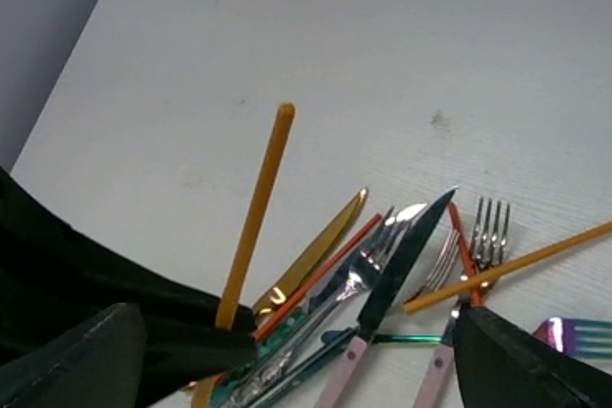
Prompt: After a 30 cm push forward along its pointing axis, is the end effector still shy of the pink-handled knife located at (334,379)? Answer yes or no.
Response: No

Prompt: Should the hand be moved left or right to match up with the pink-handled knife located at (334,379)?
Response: Right

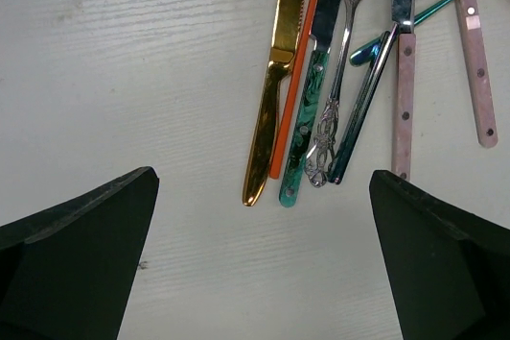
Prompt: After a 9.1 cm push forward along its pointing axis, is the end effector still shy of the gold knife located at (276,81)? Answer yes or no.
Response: Yes

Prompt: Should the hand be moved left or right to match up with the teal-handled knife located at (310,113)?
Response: Right

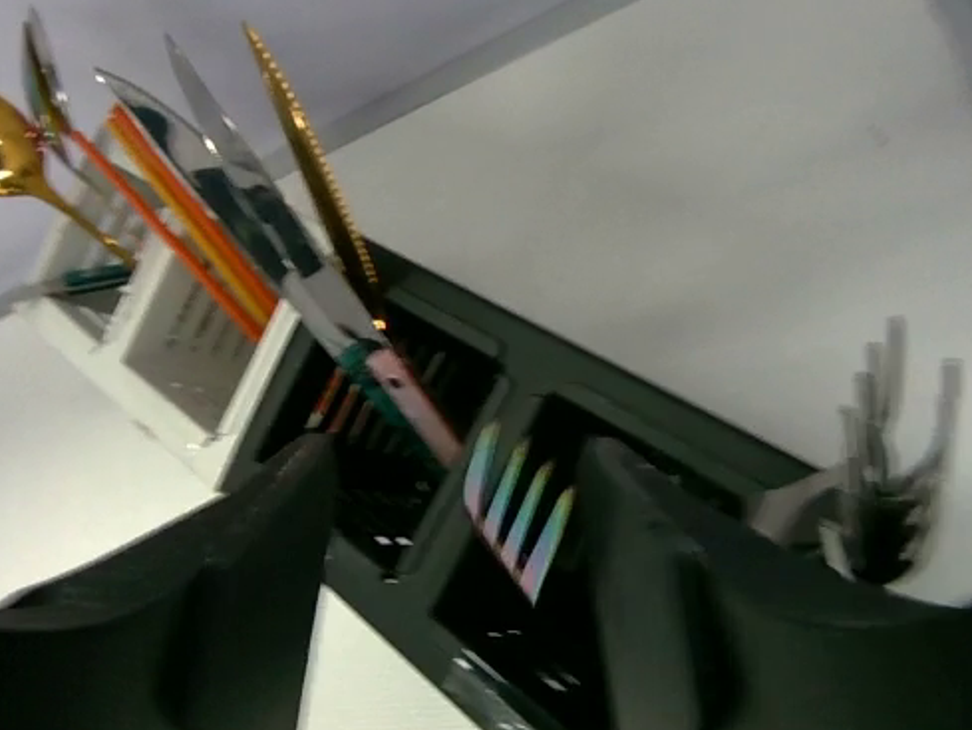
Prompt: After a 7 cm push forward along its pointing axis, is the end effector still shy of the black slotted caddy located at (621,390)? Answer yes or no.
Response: No

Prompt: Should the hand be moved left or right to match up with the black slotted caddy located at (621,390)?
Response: Right

